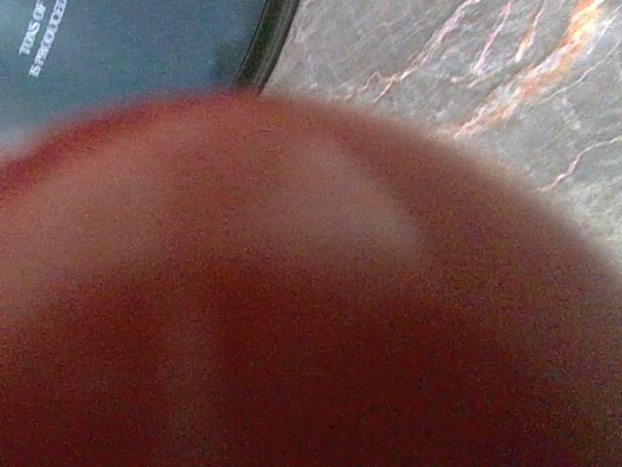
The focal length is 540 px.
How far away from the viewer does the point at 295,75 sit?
24.0 cm

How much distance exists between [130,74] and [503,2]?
14.8 centimetres

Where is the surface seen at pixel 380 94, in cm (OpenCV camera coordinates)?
(2.5, -5.1, 20.2)

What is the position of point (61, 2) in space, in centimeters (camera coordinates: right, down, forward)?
(-9.4, -8.7, 19.4)

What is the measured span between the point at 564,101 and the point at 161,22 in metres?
0.15

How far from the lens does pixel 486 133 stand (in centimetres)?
16.7

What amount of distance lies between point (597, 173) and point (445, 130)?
50 mm

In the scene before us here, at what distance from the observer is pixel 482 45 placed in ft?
0.57

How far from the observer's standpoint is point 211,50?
236mm

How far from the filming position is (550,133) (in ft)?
0.50

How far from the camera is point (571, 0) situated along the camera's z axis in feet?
0.51

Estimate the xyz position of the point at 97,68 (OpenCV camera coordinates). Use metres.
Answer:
(-0.089, -0.069, 0.218)

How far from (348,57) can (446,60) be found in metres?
0.05

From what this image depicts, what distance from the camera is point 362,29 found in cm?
21.4

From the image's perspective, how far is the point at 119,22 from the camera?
209 mm

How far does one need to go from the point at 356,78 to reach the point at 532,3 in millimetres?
69

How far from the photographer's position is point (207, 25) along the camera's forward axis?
0.751 feet
